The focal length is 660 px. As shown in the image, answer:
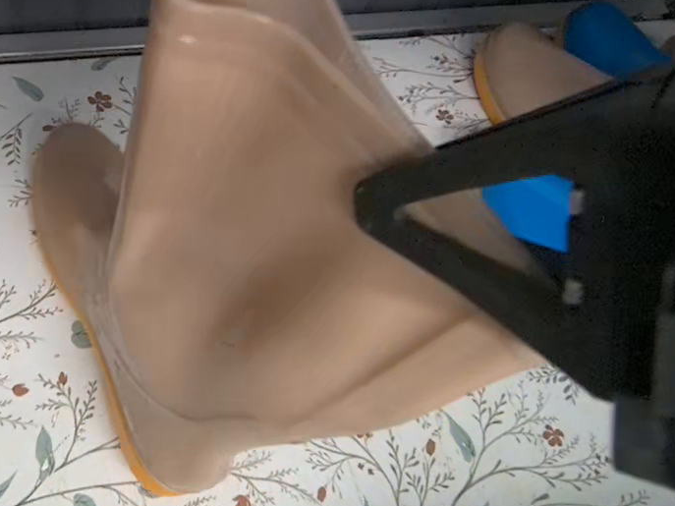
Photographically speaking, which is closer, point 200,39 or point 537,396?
point 200,39

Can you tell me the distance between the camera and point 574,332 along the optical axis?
184mm

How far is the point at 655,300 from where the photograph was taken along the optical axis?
17.0 centimetres

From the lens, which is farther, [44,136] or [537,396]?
[537,396]

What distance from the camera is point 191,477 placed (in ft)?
1.264

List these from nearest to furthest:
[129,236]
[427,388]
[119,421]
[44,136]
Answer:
[427,388], [129,236], [119,421], [44,136]

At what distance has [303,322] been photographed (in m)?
0.258

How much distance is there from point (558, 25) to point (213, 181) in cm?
57.8

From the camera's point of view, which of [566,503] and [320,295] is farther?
[566,503]

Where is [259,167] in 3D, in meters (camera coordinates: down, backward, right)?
(-0.029, -0.242, -0.029)

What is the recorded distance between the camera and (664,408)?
156 millimetres

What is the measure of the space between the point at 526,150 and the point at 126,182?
5.69 inches

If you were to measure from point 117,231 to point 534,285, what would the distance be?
0.522 ft

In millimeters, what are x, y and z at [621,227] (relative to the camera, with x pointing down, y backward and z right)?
(-6, -170, 57)

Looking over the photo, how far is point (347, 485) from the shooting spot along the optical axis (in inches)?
17.87

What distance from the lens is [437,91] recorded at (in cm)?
62.8

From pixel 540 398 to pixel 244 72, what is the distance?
0.393m

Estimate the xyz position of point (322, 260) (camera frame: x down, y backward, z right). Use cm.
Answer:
(0.2, -24.6, -0.7)

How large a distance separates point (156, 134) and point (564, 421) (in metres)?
0.403

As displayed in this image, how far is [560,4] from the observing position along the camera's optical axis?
75.7 cm

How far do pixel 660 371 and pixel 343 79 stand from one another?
0.364ft

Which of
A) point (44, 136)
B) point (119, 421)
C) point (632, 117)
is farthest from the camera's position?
point (44, 136)

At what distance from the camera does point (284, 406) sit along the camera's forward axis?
283 millimetres
